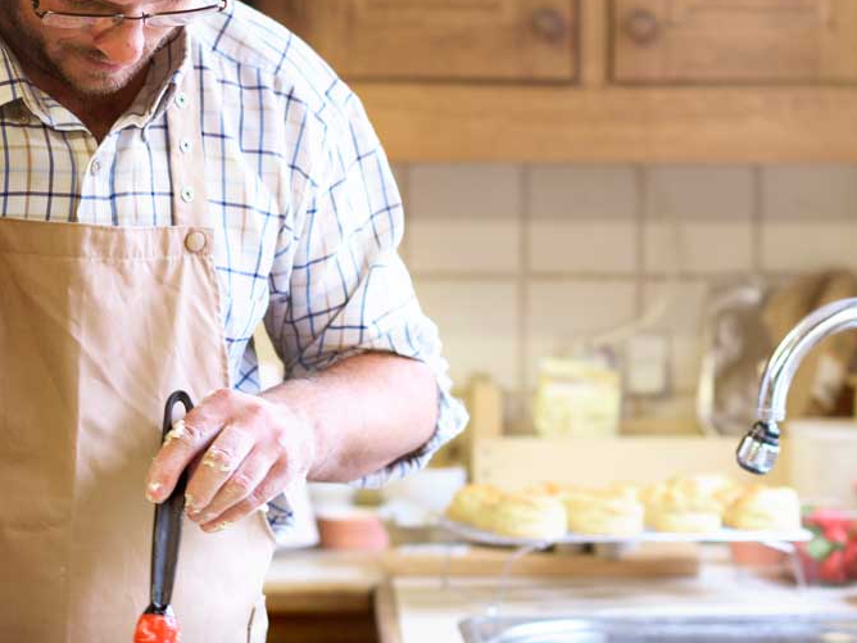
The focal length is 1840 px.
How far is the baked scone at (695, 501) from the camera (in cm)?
213.3
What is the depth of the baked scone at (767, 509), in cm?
210.0
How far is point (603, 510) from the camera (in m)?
2.094
